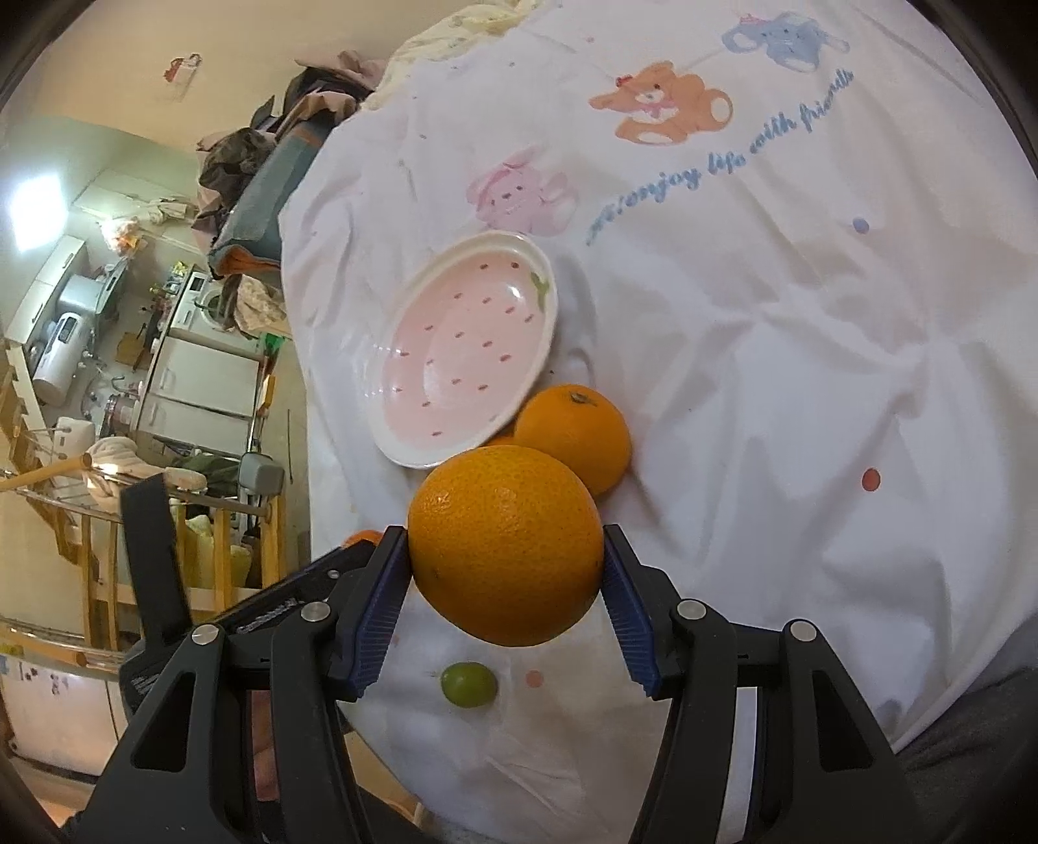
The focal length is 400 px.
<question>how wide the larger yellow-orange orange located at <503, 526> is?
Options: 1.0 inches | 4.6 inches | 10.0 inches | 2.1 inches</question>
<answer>2.1 inches</answer>
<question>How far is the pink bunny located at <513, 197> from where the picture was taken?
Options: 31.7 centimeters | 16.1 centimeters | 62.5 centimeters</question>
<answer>31.7 centimeters</answer>
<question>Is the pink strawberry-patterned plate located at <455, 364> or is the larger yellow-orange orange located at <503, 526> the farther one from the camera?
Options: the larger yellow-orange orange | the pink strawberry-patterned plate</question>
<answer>the pink strawberry-patterned plate</answer>
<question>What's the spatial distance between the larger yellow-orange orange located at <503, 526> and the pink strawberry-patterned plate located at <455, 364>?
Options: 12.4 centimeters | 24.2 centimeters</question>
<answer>24.2 centimeters</answer>
